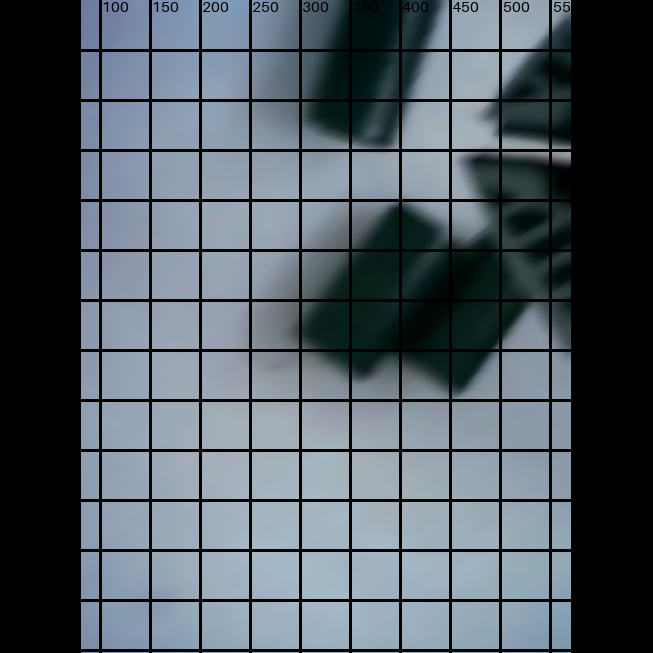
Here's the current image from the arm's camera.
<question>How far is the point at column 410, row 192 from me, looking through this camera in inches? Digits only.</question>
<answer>8.8</answer>
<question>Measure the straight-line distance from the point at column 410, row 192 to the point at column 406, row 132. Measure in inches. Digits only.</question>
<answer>1.1</answer>
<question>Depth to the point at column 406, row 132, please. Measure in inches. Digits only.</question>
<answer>8.8</answer>
